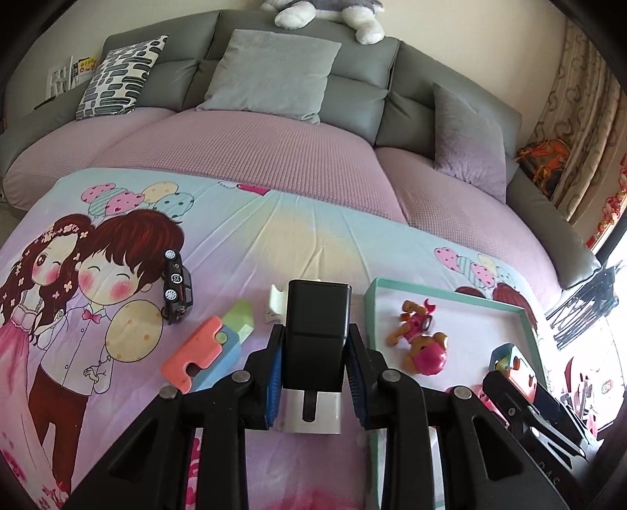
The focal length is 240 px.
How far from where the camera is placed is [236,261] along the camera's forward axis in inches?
9.81

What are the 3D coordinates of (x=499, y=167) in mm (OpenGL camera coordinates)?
(752, 413, -688)

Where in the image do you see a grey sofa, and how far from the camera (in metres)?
(274,130), 0.545 metres

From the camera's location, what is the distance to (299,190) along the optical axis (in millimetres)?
401

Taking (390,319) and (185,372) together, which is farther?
(390,319)

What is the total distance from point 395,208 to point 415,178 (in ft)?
0.69

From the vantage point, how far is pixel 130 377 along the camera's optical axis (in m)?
0.14

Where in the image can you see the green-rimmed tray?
[526, 329]

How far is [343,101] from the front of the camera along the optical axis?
2.321ft

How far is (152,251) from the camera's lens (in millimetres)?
226

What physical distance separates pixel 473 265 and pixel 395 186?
1.016 feet

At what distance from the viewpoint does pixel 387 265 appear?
11.87 inches

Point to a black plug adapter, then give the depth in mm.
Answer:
(316, 334), 106 mm

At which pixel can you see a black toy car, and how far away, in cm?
(178, 290), 18.3 cm

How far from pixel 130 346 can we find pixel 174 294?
0.228 feet

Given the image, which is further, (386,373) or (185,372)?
(185,372)

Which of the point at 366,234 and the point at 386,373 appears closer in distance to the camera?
the point at 386,373

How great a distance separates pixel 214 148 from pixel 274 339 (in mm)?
473

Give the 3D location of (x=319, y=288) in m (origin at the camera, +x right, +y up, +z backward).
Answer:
(0.003, -0.009, -0.111)

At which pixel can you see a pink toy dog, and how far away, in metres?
[419, 337], 0.209 metres

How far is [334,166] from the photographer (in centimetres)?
49.0

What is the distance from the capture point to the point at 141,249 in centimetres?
22.3
